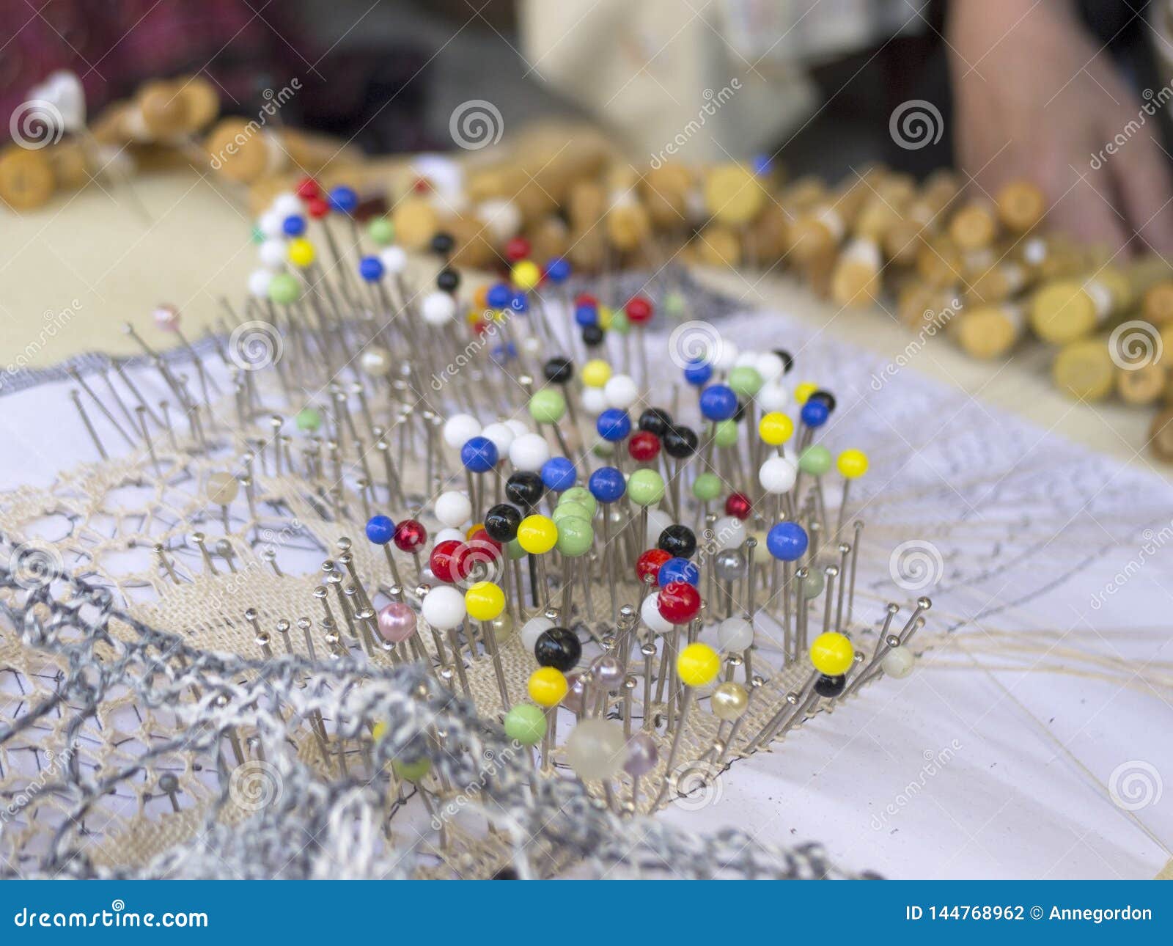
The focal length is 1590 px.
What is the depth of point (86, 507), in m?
0.267
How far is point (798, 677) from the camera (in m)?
0.256
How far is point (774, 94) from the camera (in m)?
0.441
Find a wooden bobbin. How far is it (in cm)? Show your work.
Pixel: (991, 328)
Opposite edges: (957, 343), (1026, 314)
Size in pixels = √((1026 - 957)² + (343 - 314)²) = 75 px
Real size ≈ 1.6 cm
Depth = focal length · real size / size in pixels = 1590 · 1.6 / 75 = 33.9 cm
